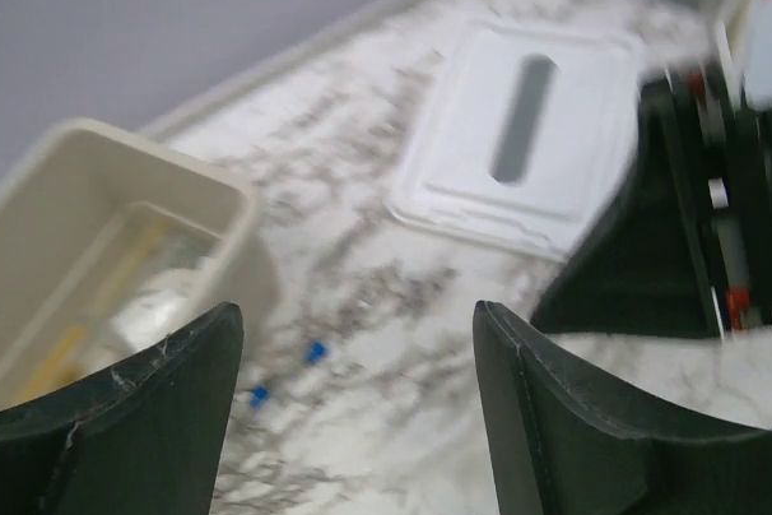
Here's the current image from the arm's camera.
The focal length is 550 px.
Prompt: Taking max over x of the image's centre point and the beige bin at pixel x=106, y=244, which would be picked, the centre or the object? Format: JSON
Response: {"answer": "the centre"}

Prompt: If the beige bin at pixel x=106, y=244 were pushed sideways toward the image's nearest edge, would it go right or left? Format: JSON
Response: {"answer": "left"}

